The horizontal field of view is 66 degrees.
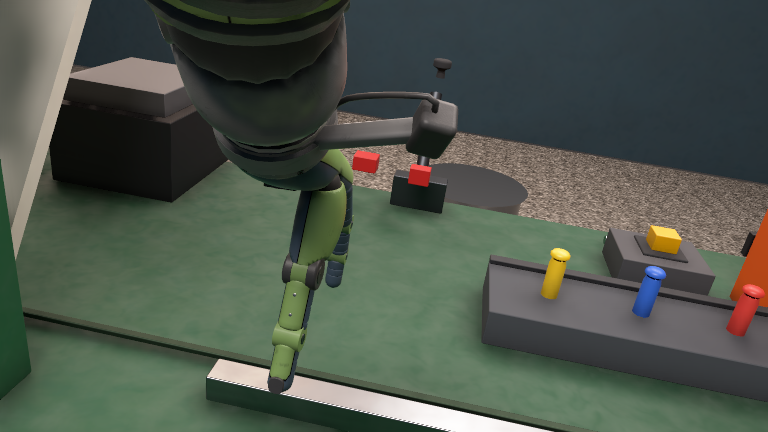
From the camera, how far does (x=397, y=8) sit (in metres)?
4.643

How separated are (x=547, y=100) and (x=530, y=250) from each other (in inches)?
156.79

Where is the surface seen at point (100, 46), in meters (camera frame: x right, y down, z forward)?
(-2.475, -1.480, 5.171)

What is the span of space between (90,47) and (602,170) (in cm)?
442.8

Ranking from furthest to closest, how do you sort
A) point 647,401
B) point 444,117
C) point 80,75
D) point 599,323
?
point 80,75 → point 599,323 → point 647,401 → point 444,117

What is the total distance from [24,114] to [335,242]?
427 millimetres

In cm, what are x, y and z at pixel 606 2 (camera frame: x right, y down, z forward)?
(164.8, -158.1, 438.6)

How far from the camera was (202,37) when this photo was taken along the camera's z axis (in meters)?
0.165

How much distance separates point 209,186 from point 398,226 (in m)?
0.357

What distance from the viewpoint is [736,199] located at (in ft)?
13.943

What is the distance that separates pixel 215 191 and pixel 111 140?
7.50 inches

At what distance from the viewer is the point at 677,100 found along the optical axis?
457.3 centimetres

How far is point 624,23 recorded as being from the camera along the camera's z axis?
442.1 centimetres

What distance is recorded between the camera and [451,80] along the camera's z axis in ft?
15.726

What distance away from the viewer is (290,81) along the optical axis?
26.7 centimetres

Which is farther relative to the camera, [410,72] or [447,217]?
[410,72]

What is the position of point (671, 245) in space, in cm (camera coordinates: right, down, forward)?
(45.7, 4.7, 94.2)

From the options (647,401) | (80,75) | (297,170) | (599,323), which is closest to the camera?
(297,170)

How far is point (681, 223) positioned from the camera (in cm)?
367.6

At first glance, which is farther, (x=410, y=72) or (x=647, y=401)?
(x=410, y=72)

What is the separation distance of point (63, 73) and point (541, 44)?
4.414 meters

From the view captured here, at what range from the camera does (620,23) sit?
442.6 cm

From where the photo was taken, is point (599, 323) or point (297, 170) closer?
point (297, 170)
